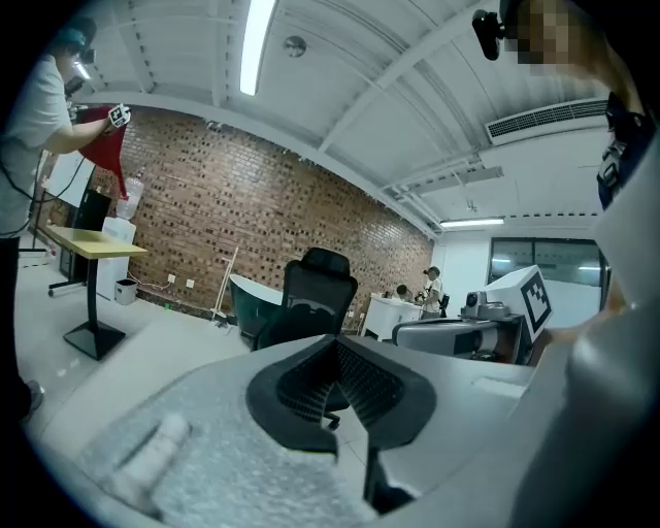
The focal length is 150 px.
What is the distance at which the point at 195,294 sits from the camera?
1.448m

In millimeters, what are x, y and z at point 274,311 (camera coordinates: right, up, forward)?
(-486, -441, 1257)

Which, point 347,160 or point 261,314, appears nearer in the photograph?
point 261,314

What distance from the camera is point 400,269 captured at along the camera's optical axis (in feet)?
9.733

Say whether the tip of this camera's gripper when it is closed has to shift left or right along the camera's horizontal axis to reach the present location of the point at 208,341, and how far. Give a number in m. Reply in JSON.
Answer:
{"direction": "left", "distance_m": 1.168}

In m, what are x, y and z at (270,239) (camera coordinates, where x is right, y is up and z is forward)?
(-0.746, 0.258, 1.830)

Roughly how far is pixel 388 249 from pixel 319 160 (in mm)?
1890

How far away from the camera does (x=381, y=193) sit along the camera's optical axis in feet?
8.305

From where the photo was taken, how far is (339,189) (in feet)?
7.293

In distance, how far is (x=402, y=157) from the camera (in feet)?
6.303

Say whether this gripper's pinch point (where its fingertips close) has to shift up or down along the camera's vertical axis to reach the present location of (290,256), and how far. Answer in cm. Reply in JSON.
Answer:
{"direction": "up", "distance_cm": 11.1}

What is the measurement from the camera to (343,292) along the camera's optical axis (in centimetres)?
104.2

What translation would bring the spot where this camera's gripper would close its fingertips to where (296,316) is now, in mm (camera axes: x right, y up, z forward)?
(-232, -303, 845)

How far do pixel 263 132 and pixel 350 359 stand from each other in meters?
2.510

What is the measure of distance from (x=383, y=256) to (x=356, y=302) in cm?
95.5

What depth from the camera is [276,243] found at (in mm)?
1868

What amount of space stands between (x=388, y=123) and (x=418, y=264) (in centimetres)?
282.2

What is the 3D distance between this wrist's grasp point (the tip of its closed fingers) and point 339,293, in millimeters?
941

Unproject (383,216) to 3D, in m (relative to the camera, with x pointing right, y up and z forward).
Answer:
(0.925, 0.803, 2.656)

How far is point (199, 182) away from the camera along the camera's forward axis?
1.369 m

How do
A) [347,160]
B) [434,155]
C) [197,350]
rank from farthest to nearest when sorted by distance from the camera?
[347,160]
[434,155]
[197,350]

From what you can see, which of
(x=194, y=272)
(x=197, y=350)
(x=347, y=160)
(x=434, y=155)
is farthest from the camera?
(x=347, y=160)

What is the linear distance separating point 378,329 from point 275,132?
3.288m

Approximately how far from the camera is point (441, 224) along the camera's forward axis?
2.639 metres

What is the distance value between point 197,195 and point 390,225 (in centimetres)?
297.0

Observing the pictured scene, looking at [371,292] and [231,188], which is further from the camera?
[371,292]

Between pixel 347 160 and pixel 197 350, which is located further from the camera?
pixel 347 160
